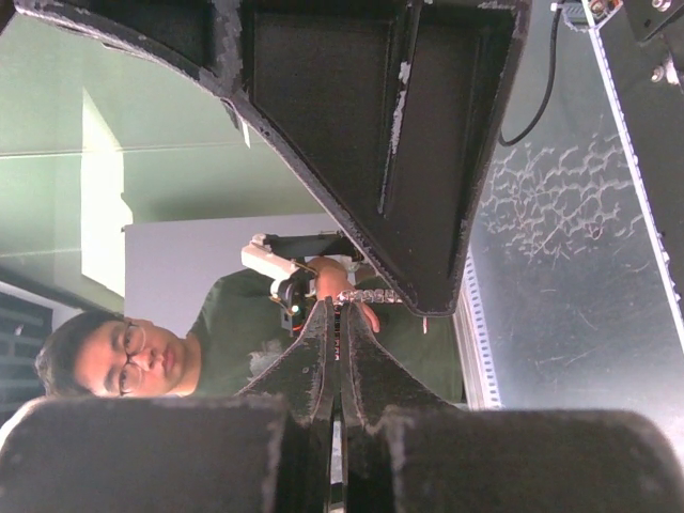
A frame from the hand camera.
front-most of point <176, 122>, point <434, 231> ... point <434, 231>
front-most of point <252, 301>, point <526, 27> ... point <526, 27>
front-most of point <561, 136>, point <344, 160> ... point <344, 160>
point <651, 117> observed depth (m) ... 0.38
